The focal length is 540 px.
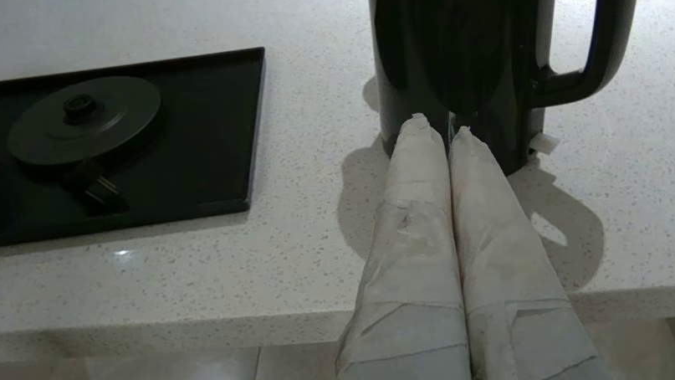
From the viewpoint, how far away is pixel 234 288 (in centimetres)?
35.1

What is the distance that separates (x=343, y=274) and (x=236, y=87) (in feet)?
0.83

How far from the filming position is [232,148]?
0.45 meters

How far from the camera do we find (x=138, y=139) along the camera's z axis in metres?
0.47

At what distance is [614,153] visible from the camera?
1.255 ft

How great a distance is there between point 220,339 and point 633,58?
429 mm

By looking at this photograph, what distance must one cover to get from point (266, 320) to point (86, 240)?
0.515 feet

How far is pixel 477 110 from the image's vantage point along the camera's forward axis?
0.34 m

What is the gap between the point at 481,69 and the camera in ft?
1.05

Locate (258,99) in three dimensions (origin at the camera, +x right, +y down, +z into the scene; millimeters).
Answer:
(-69, -81, 490)

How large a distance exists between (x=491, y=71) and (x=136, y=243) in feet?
0.88

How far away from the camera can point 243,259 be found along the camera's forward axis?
0.37 metres

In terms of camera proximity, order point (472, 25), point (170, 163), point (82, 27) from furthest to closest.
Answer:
point (82, 27)
point (170, 163)
point (472, 25)

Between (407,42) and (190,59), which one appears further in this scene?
(190,59)

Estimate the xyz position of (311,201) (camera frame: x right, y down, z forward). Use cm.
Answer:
(-1.8, 0.8, 39.5)

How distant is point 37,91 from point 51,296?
0.28 metres

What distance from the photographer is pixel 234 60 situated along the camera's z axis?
21.91 inches

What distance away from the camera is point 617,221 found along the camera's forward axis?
33.6cm

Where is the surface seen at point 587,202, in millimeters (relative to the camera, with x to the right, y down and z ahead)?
(172, 8, 352)

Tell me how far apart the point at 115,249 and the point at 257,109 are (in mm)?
164

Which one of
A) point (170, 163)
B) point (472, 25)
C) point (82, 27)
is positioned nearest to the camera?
point (472, 25)
